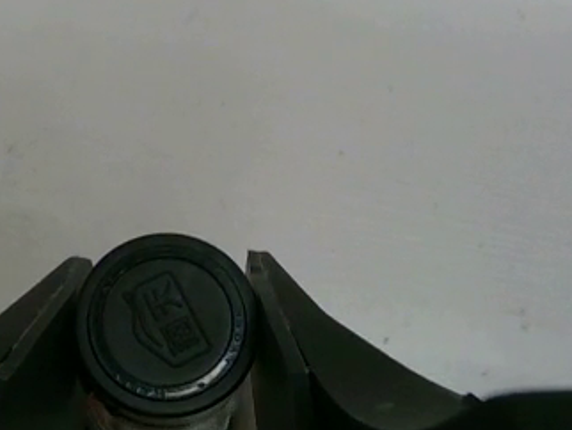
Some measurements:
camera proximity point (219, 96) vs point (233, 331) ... point (233, 331)
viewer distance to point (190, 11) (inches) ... 17.6
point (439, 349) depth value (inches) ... 15.2
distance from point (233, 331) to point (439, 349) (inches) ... 11.5
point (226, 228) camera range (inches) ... 15.4
